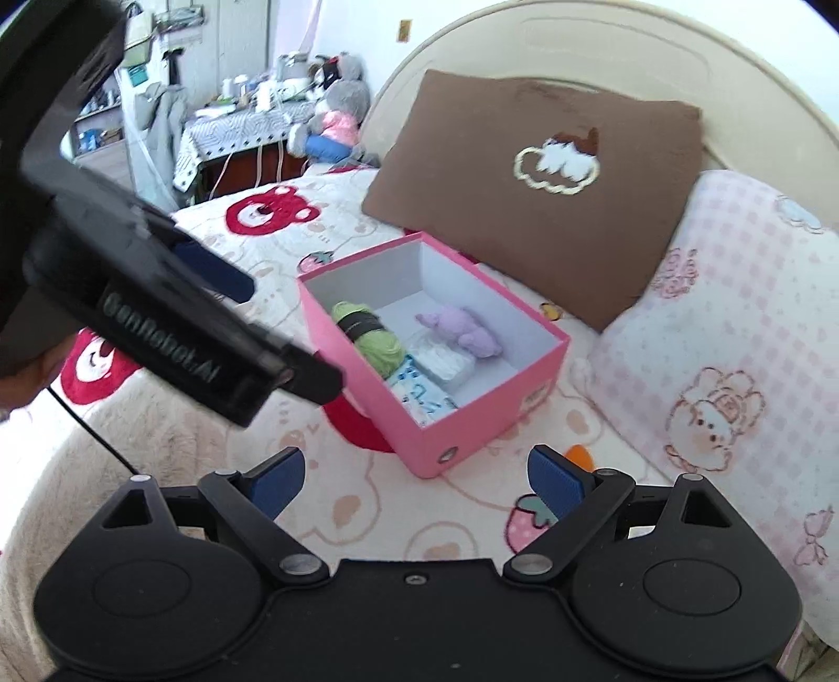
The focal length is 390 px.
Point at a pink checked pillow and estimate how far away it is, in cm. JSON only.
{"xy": [718, 375], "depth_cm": 35.2}
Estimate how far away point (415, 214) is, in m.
0.745
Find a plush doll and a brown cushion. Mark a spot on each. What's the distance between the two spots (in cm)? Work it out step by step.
Plush doll: at (452, 323), depth ≈ 50.9 cm
Brown cushion: at (467, 173), depth ≈ 63.5 cm
Difference across the image ≈ 28.9 cm
Depth difference = 63.5 − 50.9 = 12.6 cm
Distance = √(difference across the image² + depth difference²) = √(28.9² + 12.6²) = 31.5 cm
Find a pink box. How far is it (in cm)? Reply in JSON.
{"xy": [403, 278], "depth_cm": 60.5}
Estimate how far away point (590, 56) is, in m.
0.467
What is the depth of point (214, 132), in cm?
110.2
